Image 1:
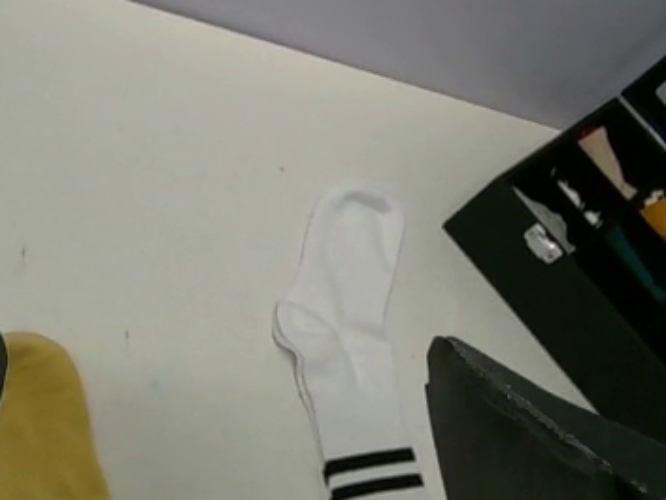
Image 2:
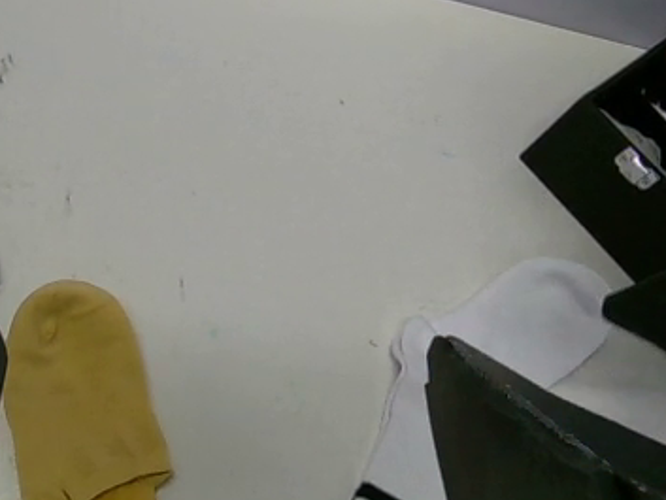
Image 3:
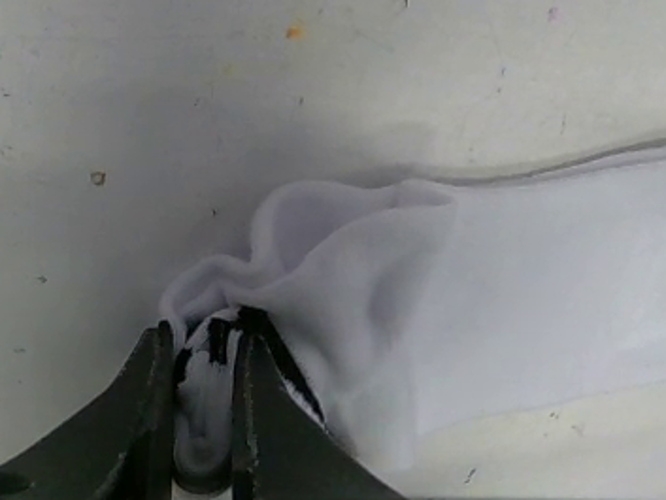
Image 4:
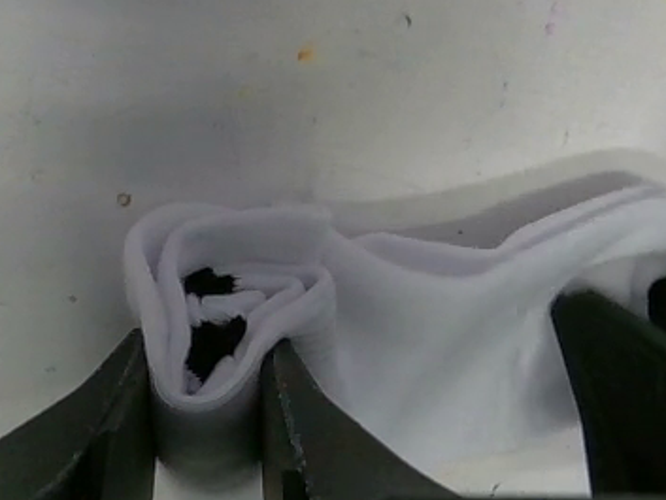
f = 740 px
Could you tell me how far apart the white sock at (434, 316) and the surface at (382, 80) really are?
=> 61 millimeters
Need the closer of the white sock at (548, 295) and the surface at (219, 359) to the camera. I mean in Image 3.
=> the surface at (219, 359)
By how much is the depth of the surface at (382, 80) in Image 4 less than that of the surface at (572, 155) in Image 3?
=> 33 millimeters
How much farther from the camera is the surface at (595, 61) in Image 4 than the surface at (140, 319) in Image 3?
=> 25 millimeters
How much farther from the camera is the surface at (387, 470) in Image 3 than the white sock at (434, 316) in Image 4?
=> 33 millimeters
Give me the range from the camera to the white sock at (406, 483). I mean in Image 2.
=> 437 millimeters
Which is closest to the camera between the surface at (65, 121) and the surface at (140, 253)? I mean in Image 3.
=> the surface at (65, 121)
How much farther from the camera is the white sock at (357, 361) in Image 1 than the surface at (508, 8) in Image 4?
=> 389 millimeters
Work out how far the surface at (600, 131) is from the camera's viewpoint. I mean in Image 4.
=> 188 millimeters
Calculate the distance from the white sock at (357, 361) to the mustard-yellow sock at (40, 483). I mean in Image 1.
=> 243 millimeters
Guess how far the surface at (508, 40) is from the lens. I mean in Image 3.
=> 155 millimeters
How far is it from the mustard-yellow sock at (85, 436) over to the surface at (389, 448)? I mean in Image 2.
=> 179 millimeters
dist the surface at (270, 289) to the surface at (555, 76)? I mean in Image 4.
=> 80 millimeters
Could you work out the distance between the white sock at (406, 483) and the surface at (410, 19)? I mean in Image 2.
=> 388 millimeters
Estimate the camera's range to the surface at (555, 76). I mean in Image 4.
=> 172 millimeters
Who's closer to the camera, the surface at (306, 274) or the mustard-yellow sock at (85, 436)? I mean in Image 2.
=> the mustard-yellow sock at (85, 436)
